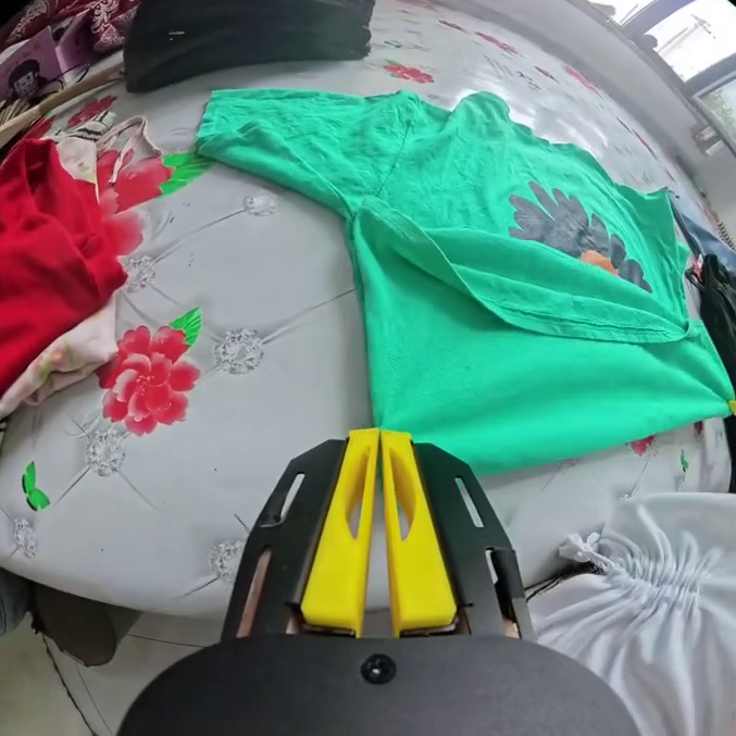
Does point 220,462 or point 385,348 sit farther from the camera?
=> point 385,348
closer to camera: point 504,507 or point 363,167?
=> point 504,507
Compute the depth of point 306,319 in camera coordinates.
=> about 19.2 centimeters
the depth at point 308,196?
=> about 21.8 centimeters
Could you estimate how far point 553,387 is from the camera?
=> about 21.3 centimeters
